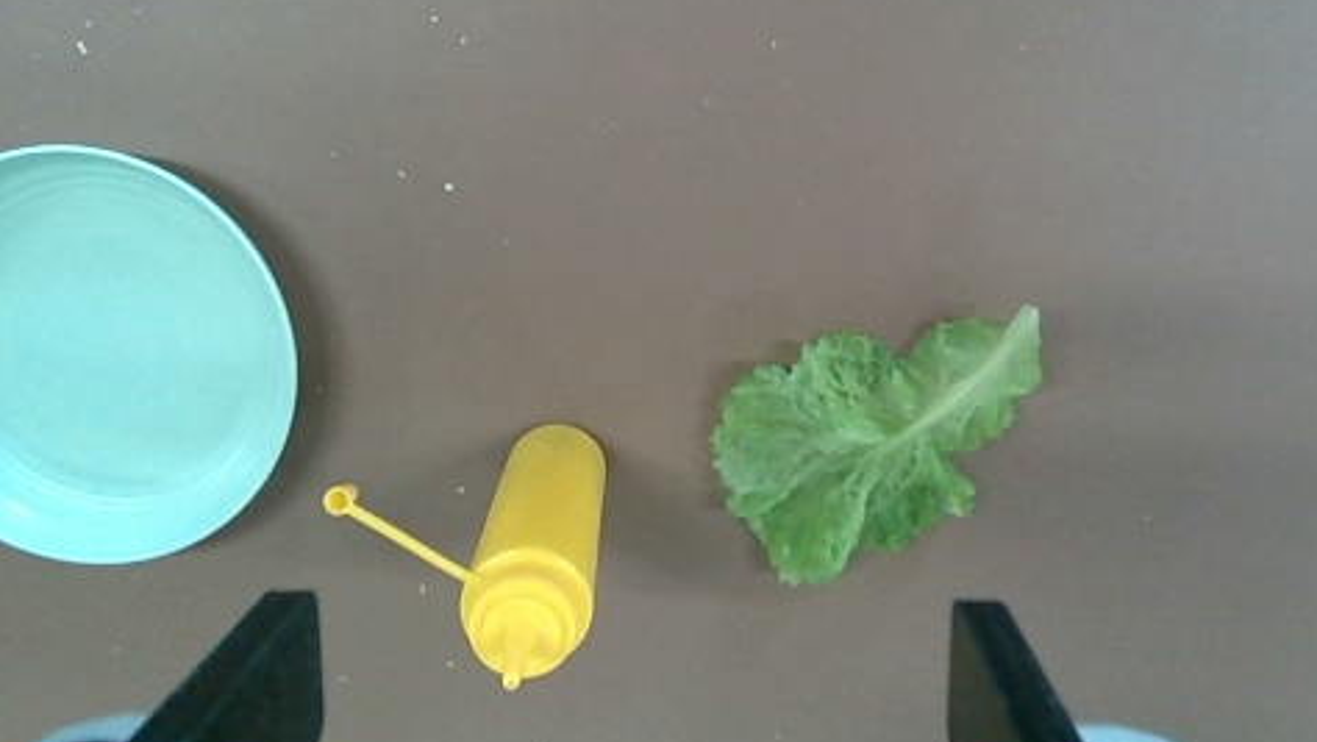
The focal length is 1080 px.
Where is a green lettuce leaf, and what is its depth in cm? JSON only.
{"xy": [876, 446], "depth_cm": 50.3}
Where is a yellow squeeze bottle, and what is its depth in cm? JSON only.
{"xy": [534, 546], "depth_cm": 39.0}
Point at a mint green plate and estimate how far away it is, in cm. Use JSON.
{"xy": [79, 354], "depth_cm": 51.1}
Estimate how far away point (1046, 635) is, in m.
0.537
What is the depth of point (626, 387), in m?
0.517
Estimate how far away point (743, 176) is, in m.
0.500
